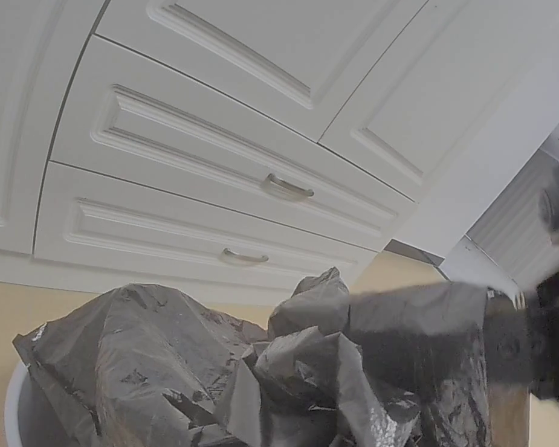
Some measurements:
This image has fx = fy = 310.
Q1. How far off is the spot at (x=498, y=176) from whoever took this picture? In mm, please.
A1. 1895mm.

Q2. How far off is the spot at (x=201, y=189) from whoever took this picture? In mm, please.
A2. 564mm.

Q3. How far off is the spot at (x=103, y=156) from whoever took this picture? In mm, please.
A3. 465mm.

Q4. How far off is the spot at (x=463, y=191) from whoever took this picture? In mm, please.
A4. 1839mm.

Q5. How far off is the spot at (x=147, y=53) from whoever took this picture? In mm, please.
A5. 405mm.

